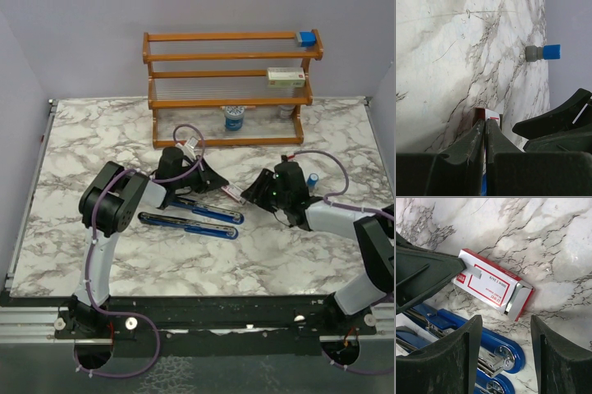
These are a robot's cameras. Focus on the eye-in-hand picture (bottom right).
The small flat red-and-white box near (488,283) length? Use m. It measures roughly 0.071 m.
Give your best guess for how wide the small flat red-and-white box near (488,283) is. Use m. Close to 0.041 m.
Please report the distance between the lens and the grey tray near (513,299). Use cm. 16.9 cm from the camera.
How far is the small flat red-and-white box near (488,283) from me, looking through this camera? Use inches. Looks like 6.9 in.
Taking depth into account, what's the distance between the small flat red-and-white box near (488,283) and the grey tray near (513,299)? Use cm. About 3.1 cm apart.
